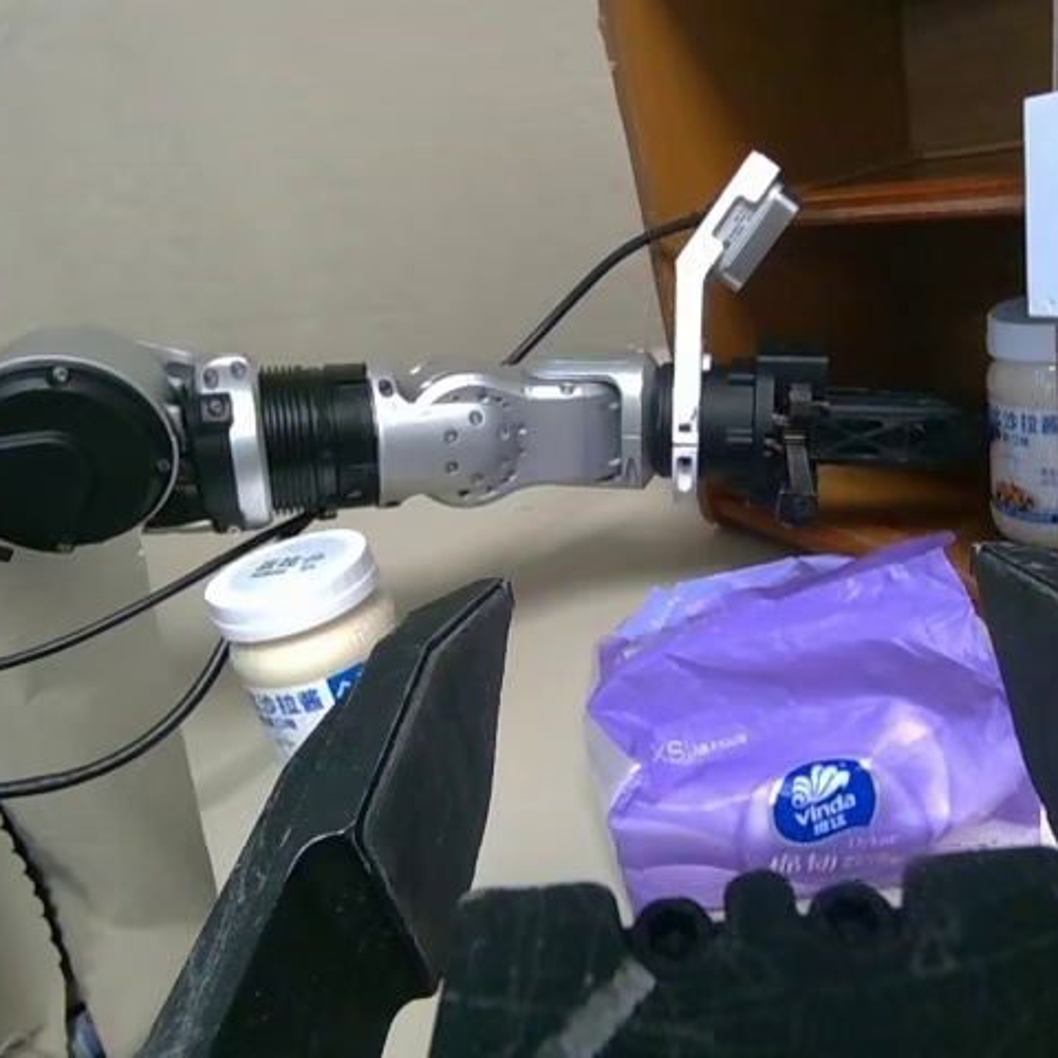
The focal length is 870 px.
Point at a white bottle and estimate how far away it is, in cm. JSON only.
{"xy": [303, 611], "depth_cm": 27.1}
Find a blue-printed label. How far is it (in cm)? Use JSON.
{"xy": [827, 799], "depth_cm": 20.2}
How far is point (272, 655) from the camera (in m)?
0.275
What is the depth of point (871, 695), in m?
0.209
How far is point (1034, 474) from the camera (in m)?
0.277
